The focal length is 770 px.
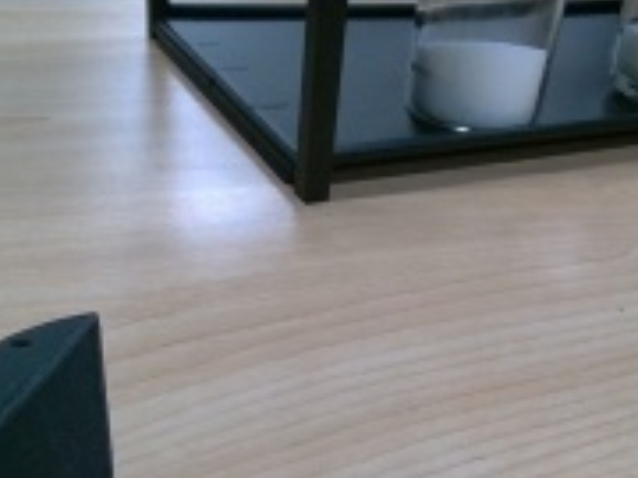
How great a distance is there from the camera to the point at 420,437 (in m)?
0.182

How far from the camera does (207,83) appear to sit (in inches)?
14.11

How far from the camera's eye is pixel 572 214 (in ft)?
0.957

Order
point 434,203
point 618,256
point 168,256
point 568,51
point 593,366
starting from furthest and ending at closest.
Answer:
point 568,51
point 434,203
point 618,256
point 168,256
point 593,366

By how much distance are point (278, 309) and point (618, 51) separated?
26.1 centimetres

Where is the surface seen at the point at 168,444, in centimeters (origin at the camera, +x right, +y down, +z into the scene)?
(-3.4, 4.7, 17.3)

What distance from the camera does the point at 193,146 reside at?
1.023ft

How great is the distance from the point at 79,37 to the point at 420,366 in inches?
11.73

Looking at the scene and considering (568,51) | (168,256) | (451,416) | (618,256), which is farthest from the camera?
(568,51)

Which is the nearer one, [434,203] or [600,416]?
[600,416]

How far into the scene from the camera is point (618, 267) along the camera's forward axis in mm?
261

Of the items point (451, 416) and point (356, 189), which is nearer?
point (451, 416)

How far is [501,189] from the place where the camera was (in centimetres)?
30.6

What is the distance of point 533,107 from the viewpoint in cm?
32.9

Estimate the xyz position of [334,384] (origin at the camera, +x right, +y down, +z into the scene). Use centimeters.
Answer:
(0.4, 3.8, 19.6)

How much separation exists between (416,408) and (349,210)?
0.104m

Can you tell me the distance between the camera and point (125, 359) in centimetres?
19.7

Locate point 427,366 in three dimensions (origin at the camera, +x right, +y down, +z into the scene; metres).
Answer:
(0.029, 0.035, 0.205)

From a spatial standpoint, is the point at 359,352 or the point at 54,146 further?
the point at 54,146

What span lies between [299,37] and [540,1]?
0.155 m

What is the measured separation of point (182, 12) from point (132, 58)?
0.050m

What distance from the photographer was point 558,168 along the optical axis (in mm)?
329

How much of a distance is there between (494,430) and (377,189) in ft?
0.420
